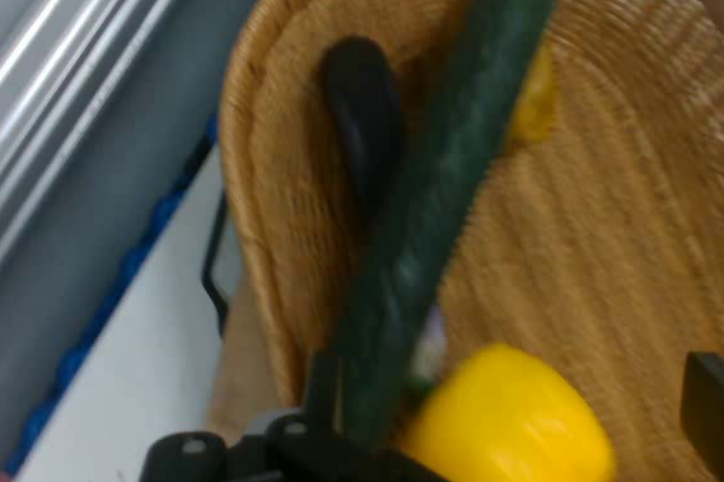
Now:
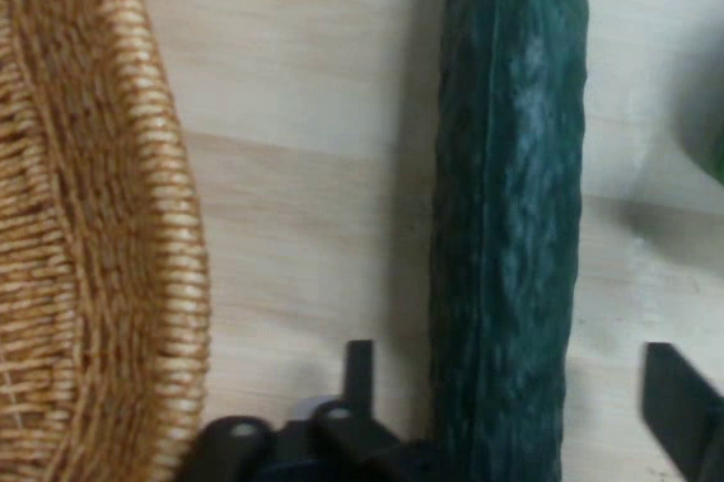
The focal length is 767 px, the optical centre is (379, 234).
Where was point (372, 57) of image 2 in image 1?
out of view
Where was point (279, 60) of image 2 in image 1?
out of view
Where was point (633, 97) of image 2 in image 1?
out of view
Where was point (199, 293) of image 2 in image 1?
out of view
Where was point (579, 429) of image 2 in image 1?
out of view
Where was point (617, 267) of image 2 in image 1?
out of view
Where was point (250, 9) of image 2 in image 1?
out of view
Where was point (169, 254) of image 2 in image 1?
out of view
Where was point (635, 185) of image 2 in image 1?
out of view
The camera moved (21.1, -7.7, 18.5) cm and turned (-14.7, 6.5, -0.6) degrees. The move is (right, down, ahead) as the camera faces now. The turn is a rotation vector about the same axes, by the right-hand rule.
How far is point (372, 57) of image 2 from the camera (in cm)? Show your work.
Same point in image 1: out of view, so can't triangulate
Depth by eye ≈ 23.1 cm
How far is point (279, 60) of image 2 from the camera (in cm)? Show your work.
Same point in image 1: out of view, so can't triangulate
Depth by eye ≈ 22.9 cm
